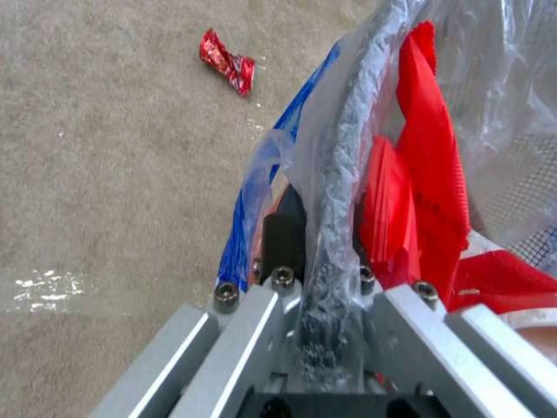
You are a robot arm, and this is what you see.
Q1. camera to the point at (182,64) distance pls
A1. Close to 57 centimeters.

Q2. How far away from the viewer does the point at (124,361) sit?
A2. 38 centimeters, roughly.

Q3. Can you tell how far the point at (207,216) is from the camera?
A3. The depth is 49 centimeters.

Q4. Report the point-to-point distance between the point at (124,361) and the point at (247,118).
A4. About 38 centimeters apart.

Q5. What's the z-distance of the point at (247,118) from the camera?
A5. The point at (247,118) sits about 58 centimeters away.

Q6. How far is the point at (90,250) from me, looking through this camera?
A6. I'd say 41 centimeters.

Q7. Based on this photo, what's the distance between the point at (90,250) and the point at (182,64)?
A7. roughly 32 centimeters

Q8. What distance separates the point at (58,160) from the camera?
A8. It's roughly 43 centimeters from the lens.

